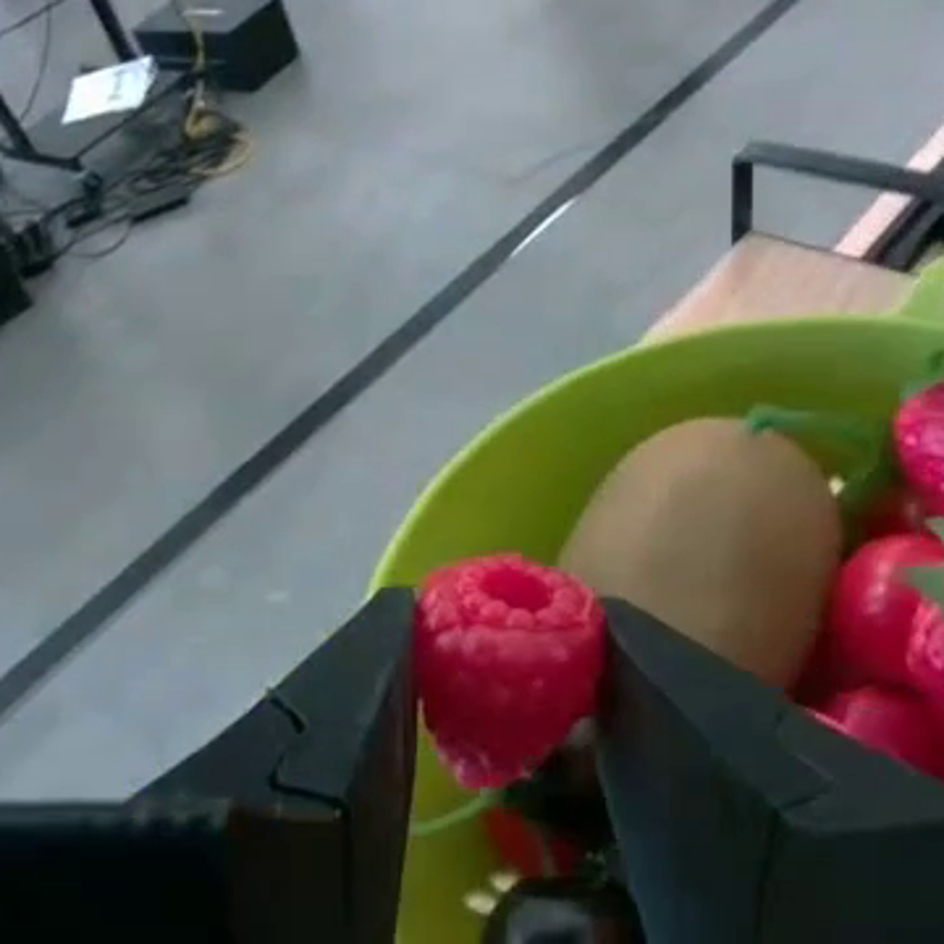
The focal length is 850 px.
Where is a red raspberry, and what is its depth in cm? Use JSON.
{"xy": [504, 662], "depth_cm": 9.3}
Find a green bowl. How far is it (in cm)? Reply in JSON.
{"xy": [601, 447], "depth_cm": 17.3}
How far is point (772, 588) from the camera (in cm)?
13.9
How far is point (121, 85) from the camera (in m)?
2.925
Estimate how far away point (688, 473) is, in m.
0.148
